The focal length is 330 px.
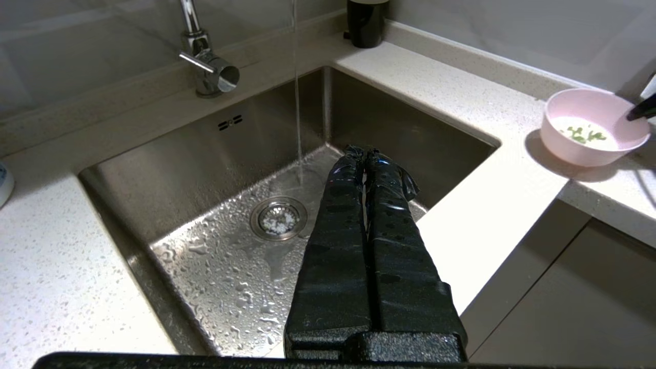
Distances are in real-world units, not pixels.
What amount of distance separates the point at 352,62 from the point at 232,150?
0.31 metres

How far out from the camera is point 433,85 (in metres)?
0.62

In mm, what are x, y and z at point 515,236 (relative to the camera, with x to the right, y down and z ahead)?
(216, 53, 382)

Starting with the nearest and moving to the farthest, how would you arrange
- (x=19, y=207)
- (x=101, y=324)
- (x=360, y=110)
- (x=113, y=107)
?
(x=101, y=324) < (x=19, y=207) < (x=113, y=107) < (x=360, y=110)

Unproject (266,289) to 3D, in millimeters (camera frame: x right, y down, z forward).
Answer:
(-105, 171, 576)

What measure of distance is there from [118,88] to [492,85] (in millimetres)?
664

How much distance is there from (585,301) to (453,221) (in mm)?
339

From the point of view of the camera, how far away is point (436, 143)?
0.60 metres

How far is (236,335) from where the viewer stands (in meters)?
0.52

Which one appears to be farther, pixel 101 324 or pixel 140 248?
pixel 140 248

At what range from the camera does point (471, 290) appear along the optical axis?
1.100 feet

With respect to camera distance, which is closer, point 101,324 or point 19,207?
point 101,324

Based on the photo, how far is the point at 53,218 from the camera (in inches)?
16.48

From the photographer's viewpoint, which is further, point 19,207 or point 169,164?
point 169,164

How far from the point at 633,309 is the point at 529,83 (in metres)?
0.39

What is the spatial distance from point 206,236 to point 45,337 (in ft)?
1.10

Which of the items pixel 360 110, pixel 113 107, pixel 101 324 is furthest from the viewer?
pixel 360 110

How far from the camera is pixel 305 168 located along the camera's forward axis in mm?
770

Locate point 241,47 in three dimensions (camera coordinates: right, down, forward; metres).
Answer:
(-0.171, -0.285, 0.665)

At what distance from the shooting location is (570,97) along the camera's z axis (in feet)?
1.62

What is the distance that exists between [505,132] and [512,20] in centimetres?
21.6

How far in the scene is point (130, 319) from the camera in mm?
328

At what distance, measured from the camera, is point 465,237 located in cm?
38.1
